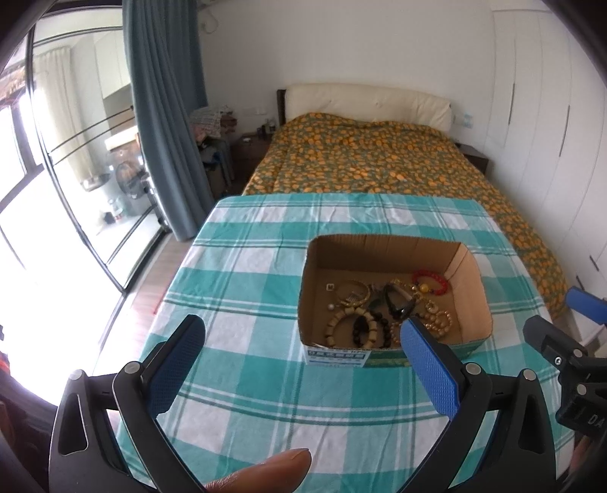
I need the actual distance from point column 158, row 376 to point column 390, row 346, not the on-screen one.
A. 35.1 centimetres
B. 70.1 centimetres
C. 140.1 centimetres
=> A.
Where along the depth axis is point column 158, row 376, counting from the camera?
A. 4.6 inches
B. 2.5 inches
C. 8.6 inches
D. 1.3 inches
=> B.
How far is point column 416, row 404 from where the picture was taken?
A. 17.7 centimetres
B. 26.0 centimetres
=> B.
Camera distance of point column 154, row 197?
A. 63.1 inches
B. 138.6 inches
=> A.
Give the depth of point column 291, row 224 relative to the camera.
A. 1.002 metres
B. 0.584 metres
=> B.
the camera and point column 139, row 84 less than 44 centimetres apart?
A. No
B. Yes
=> A.
